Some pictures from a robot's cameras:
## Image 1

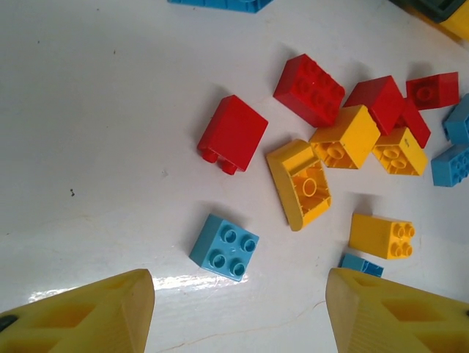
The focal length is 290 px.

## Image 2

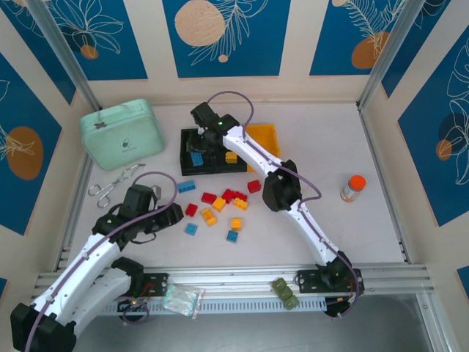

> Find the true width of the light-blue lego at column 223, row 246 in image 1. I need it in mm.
The light-blue lego at column 223, row 246 in image 1 is roughly 36 millimetres across.
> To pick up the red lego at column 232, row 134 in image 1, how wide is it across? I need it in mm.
The red lego at column 232, row 134 in image 1 is roughly 34 millimetres across.
